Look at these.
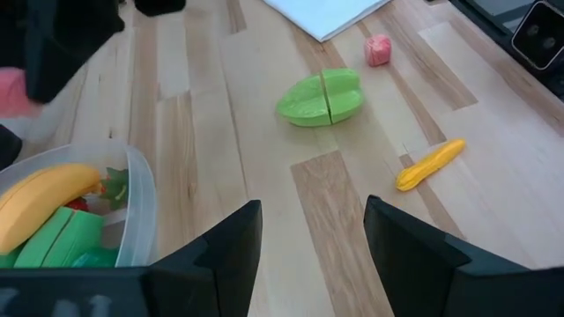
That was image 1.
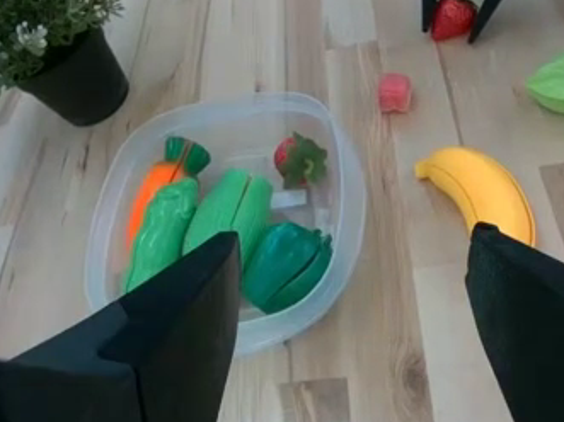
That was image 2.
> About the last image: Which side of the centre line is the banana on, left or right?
Right
